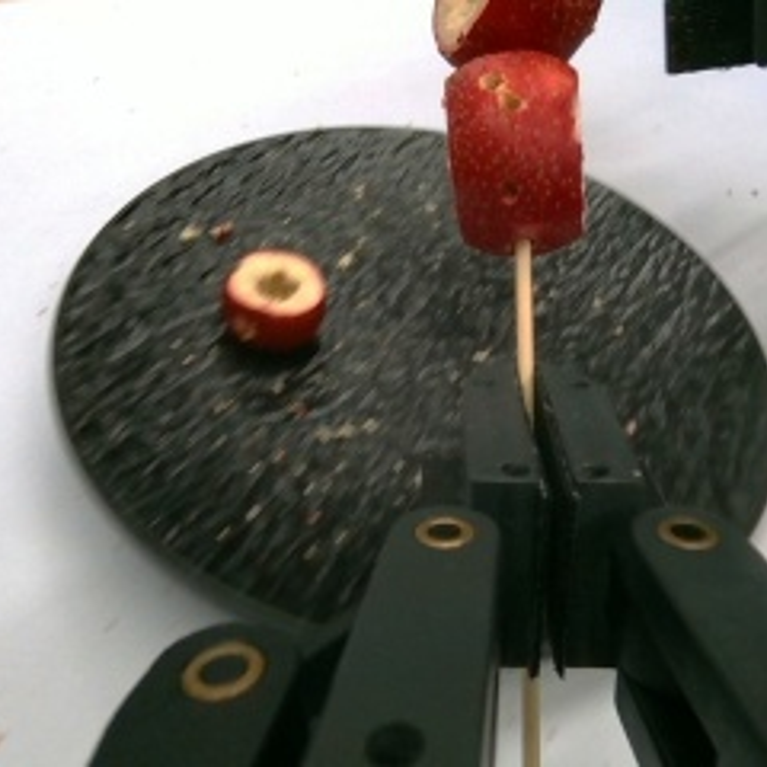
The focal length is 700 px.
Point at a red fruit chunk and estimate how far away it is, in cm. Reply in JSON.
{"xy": [512, 113], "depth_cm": 9.5}
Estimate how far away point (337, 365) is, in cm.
20.5
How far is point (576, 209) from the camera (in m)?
0.100
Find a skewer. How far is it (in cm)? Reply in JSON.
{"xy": [525, 385], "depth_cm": 10.5}
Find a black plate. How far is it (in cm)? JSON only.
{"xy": [257, 458], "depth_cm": 17.5}
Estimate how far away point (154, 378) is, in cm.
18.2
